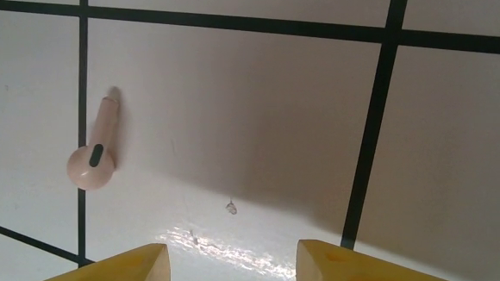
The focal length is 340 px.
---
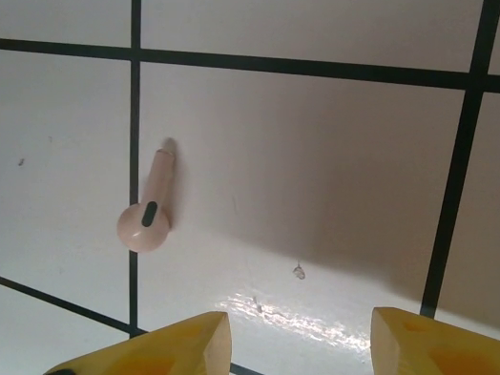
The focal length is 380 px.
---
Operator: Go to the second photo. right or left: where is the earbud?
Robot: left
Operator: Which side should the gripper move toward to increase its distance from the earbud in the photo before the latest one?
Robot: right
